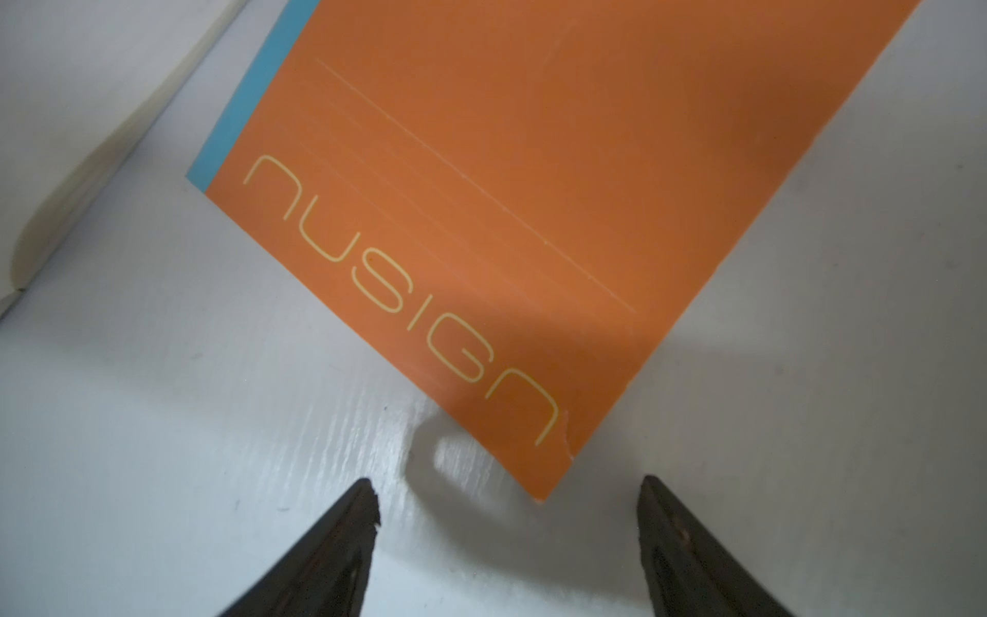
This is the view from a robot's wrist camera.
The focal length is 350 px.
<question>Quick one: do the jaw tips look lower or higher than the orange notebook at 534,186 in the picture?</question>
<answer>lower</answer>
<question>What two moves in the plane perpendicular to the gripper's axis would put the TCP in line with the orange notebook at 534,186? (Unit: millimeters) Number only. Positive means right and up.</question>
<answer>(11, 72)</answer>
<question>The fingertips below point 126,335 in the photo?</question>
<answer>yes</answer>
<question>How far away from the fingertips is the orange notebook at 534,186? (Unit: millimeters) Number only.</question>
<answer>84</answer>
